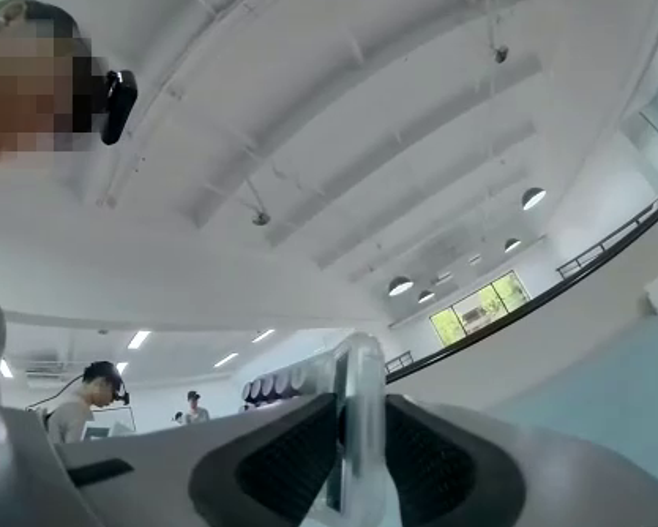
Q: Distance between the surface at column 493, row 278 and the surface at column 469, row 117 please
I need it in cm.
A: 472 cm
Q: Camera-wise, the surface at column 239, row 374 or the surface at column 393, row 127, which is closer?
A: the surface at column 393, row 127
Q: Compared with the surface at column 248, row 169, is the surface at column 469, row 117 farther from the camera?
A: yes
